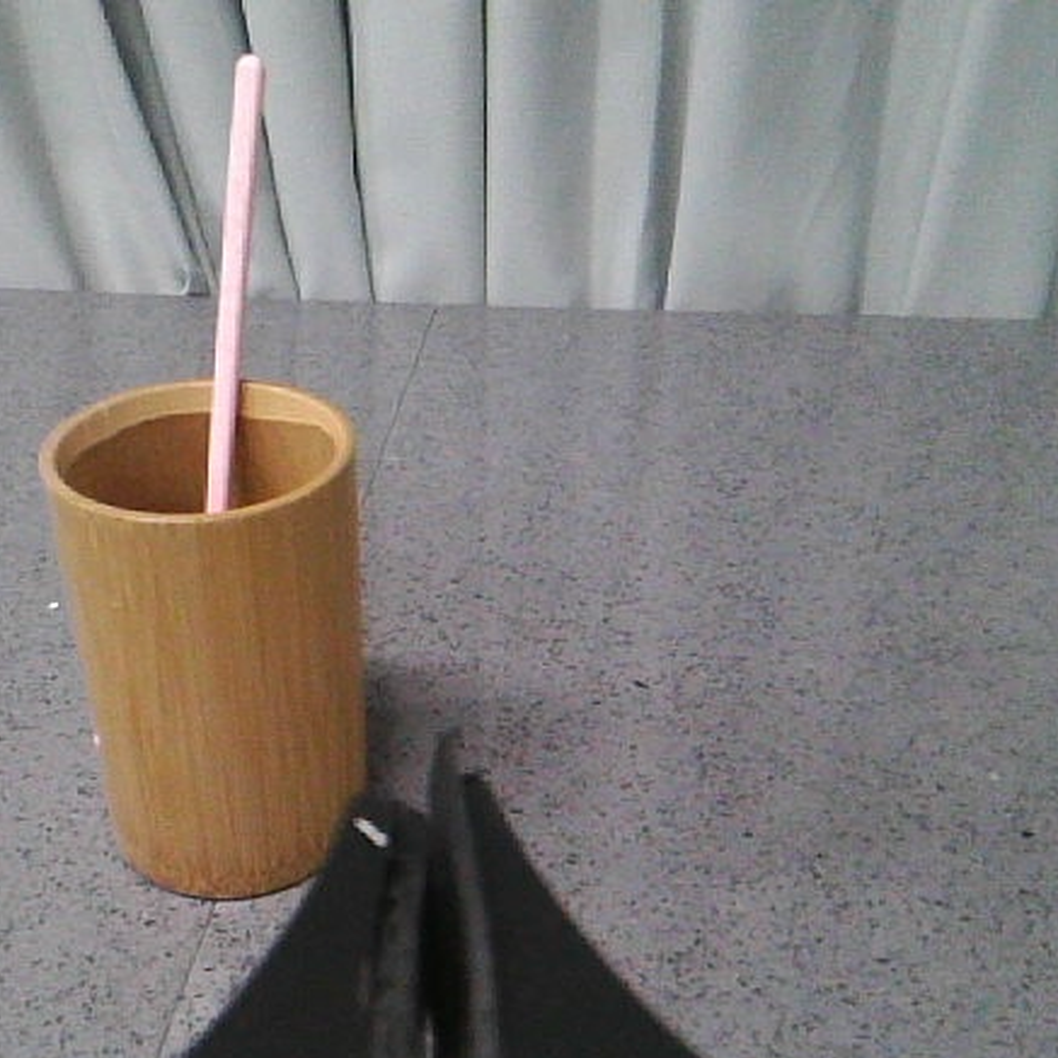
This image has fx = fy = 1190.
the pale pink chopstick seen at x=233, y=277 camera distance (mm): 324
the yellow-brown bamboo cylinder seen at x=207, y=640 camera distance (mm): 295
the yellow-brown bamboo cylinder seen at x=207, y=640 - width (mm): 75
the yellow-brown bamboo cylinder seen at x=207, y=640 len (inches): 5.8
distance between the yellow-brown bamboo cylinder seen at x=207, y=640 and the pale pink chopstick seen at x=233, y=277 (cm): 10.1
